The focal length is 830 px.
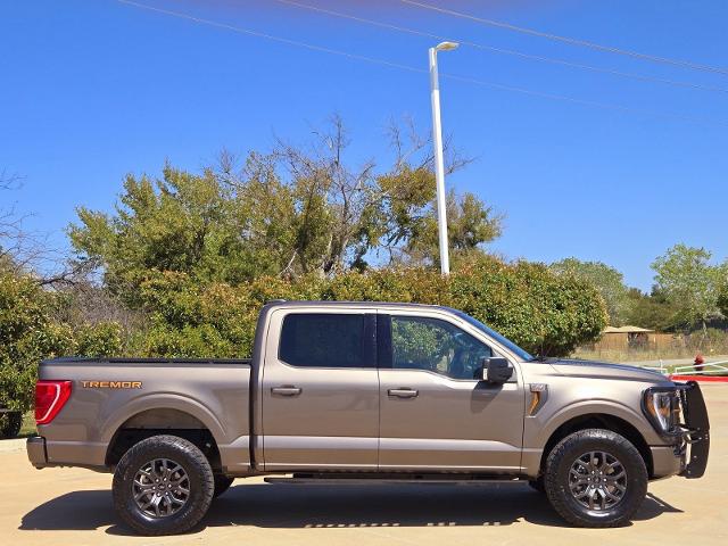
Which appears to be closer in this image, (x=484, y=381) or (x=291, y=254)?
(x=484, y=381)

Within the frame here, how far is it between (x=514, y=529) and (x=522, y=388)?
117 cm

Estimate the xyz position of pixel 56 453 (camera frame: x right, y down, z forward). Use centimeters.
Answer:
(-254, 149, 685)

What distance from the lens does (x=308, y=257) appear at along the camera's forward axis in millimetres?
30250

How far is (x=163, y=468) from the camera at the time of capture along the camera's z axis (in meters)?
6.87

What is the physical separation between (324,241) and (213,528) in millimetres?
23434

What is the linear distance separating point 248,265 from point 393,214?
22.6ft

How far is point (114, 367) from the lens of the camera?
6.97 meters

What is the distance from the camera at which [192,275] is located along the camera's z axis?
27.5m

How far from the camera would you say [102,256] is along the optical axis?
2948 cm

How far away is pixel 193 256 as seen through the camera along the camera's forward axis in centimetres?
2886

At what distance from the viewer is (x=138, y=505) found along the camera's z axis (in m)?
6.77

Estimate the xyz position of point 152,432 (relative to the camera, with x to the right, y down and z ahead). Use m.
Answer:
(-1.81, 1.37, 7.10)

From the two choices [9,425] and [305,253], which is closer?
[9,425]

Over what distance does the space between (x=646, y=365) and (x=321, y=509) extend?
28.7 metres

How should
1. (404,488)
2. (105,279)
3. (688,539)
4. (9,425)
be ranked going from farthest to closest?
(105,279) > (9,425) > (404,488) > (688,539)

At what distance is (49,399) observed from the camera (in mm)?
6871

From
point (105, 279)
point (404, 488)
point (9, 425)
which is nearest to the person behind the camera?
point (404, 488)

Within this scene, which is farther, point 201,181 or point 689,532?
point 201,181

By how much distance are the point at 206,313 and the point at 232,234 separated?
45.0 feet

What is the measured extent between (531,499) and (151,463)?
370 centimetres

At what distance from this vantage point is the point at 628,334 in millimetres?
67125

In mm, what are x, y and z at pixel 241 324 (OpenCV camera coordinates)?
(-2283, 966, 15469)
